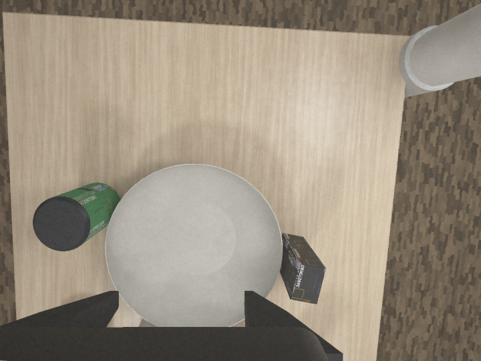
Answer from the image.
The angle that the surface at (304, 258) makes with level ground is 90 degrees.
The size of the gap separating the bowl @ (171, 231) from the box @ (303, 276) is 0.5 cm.
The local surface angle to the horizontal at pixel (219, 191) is 31 degrees.
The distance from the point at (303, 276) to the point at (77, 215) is 27.4 cm.
